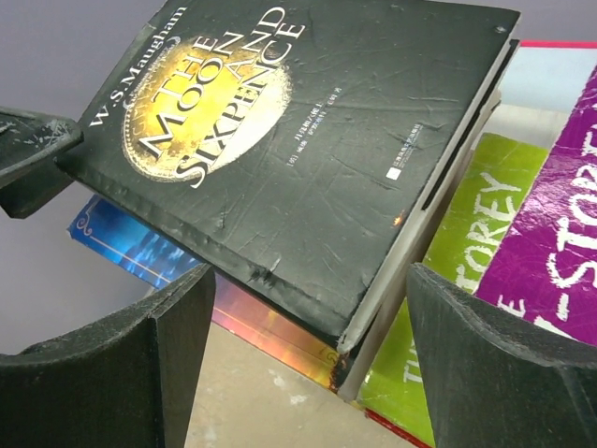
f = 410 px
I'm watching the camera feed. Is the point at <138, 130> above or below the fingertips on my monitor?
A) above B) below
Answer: A
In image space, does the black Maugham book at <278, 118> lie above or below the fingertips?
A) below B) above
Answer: B
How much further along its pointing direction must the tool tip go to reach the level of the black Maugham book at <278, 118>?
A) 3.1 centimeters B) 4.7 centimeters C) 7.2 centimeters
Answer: C
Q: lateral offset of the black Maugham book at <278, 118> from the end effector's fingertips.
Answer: Left by 1.5 centimeters.
